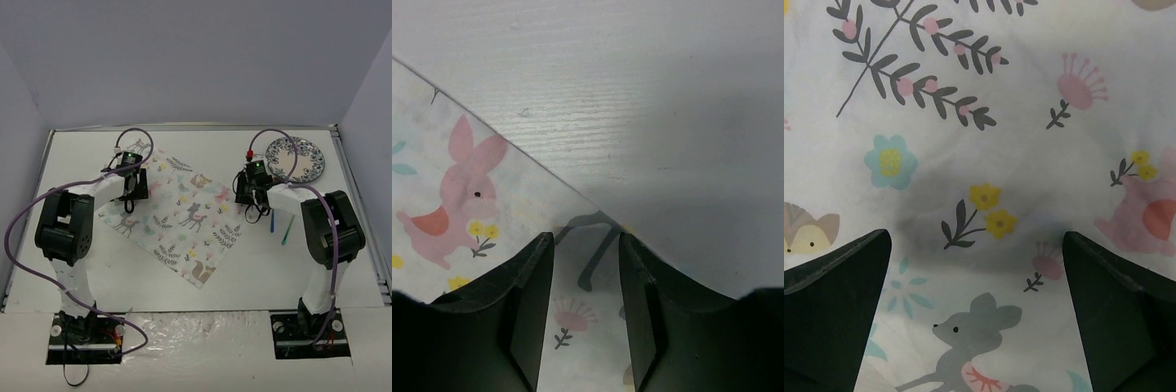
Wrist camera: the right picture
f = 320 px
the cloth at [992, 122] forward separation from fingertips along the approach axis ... 3.1 cm
